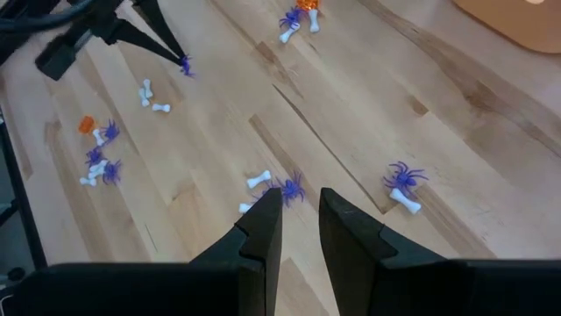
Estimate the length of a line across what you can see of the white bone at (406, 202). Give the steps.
Actual size ≈ 2.5 cm
Opposite edges: (391, 191), (417, 210)
Apparent size = √((417 − 391)² + (210 − 191)²) = 32 px
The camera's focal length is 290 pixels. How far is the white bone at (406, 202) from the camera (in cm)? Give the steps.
Depth = focal length × actual size ÷ apparent size = 290 × 2.5 ÷ 32 = 22.7 cm
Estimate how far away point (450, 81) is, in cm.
24.0
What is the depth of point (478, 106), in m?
0.229
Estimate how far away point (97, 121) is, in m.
0.379
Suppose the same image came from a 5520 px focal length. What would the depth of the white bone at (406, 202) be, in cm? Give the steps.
Depth = focal length × actual size ÷ apparent size = 5520 × 2.5 ÷ 32 = 431.2 cm
